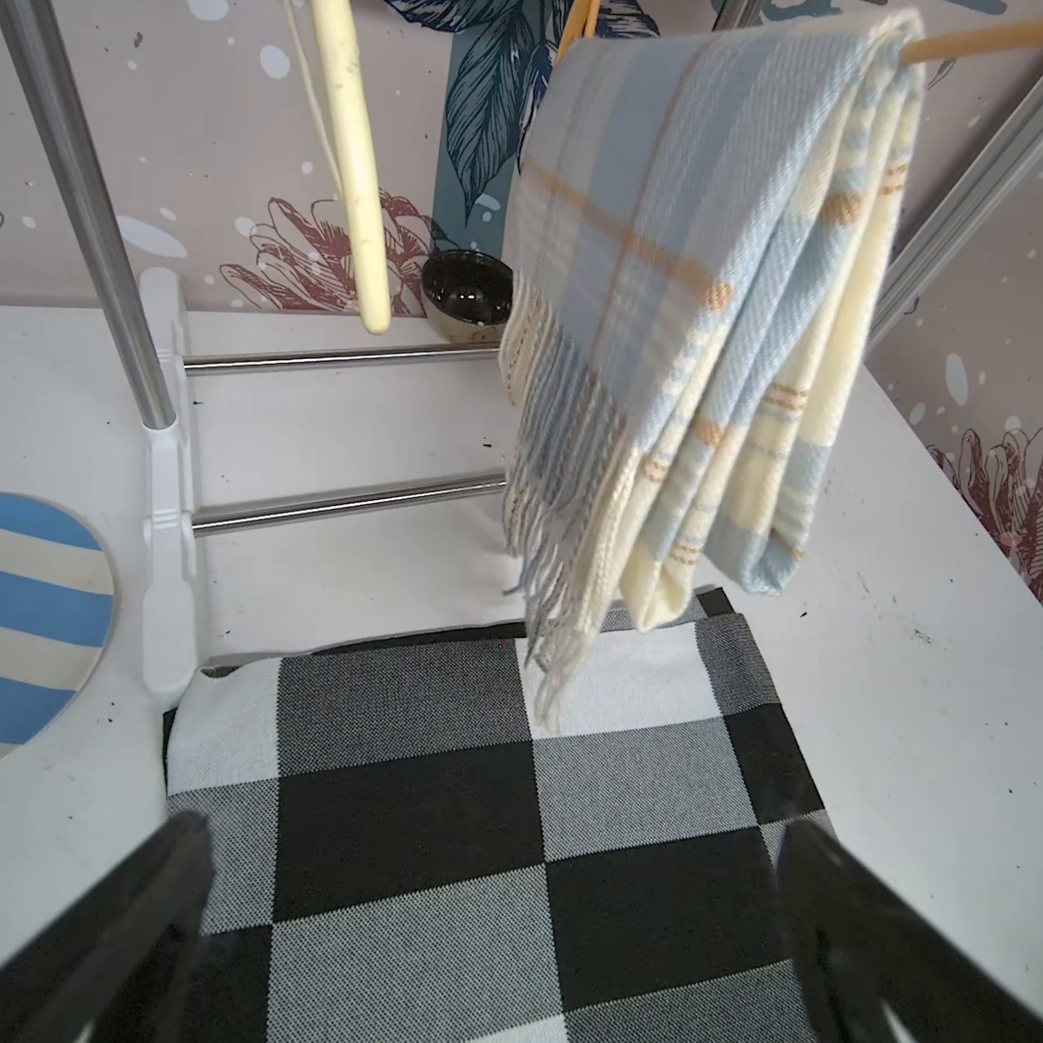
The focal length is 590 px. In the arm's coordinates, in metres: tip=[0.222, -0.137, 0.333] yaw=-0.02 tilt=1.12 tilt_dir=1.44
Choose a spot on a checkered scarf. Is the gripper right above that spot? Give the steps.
Checkered scarf: pixel (715, 157)
Where the gripper would land: (376, 937)
Offset right in the picture ~ 0.071 m
Offset up in the picture ~ 0.198 m
Picture right, in the arm's axes = (cos(yaw), sin(yaw)) = (cos(-0.02), sin(-0.02)) = (1.000, -0.020)
Picture up, in the arm's axes = (-sin(yaw), cos(yaw)) = (0.020, 1.000)
Move = offset right * picture right + offset up * picture up = 0.071 * (1.000, -0.020) + 0.198 * (0.020, 1.000) = (0.075, 0.197) m
New position = tip + move = (0.222, -0.137) + (0.075, 0.197) = (0.297, 0.060) m
Distance to move = sqrt(0.075**2 + 0.197**2) = 0.211 m
Lined up (within 0.02 m)? 0.211 >= 0.02, so no
